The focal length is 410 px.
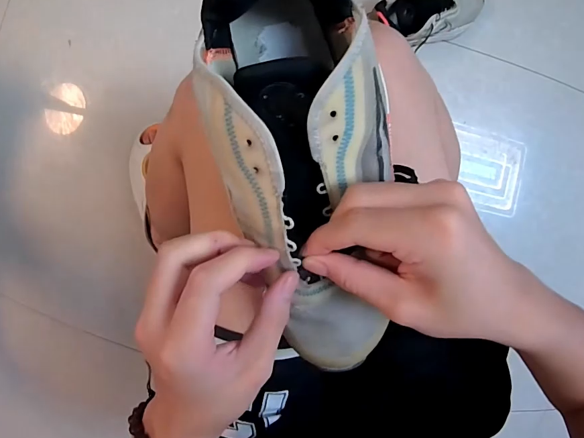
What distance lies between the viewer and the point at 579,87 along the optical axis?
75.8 cm

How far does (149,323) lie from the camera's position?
8.40 inches

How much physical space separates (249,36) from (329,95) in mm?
85

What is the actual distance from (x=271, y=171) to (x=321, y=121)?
38mm

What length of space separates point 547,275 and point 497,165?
1.000 ft

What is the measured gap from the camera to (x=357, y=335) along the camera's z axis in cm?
28.6

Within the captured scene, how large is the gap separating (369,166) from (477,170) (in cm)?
64.0

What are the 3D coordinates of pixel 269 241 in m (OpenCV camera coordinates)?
(-0.013, 0.013, 0.236)

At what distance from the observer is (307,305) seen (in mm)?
271

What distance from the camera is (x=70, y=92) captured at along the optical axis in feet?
2.497

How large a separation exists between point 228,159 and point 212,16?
0.250 ft

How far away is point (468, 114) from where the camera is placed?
2.503ft

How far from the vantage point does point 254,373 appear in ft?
0.776

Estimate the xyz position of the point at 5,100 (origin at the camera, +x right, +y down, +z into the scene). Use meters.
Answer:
(-0.673, -0.258, 0.767)

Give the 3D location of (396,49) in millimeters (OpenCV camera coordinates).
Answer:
(84, -131, 299)

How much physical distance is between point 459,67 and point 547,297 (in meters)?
0.641

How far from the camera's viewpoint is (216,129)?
0.674 feet

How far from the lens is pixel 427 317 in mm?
212
